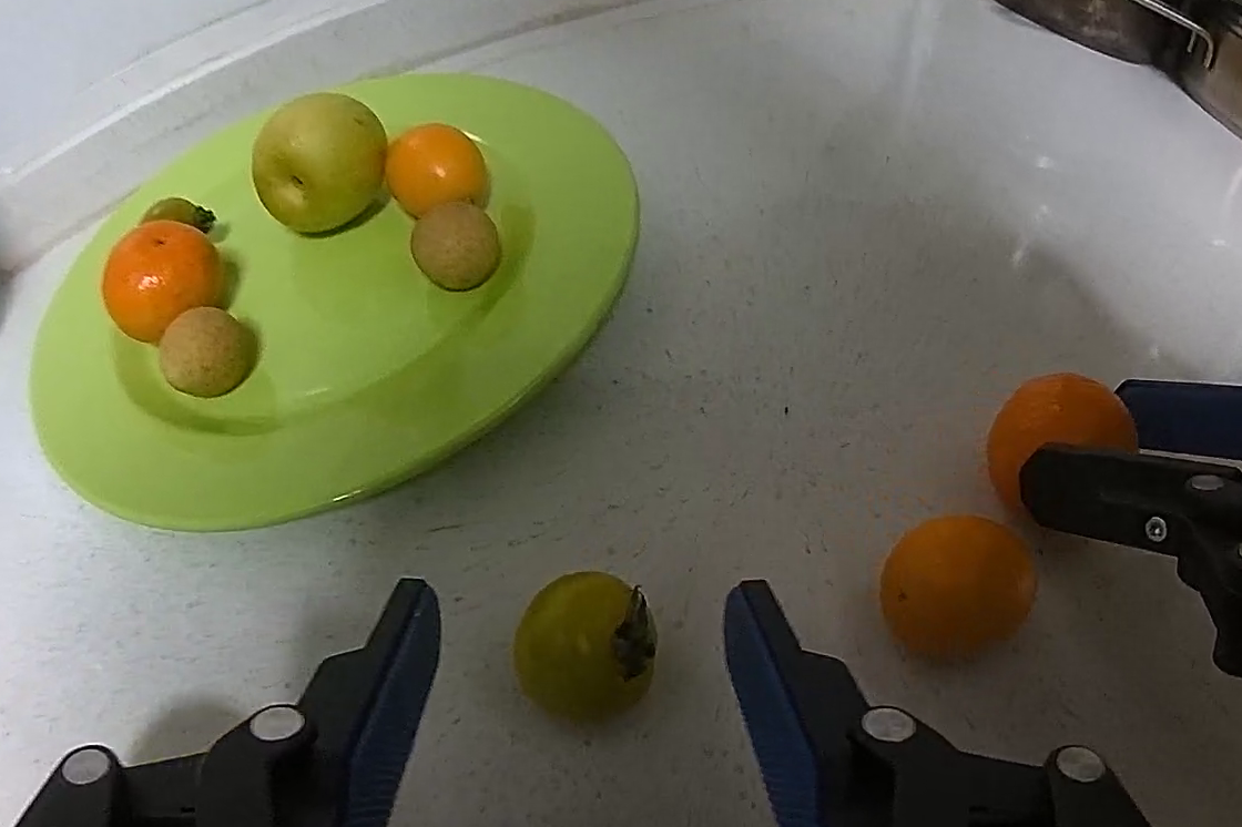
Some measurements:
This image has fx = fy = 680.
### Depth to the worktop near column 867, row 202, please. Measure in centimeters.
23.1 cm

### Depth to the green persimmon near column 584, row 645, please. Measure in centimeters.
11.8 cm

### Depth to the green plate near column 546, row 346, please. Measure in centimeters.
17.0 cm

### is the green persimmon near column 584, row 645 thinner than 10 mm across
nope

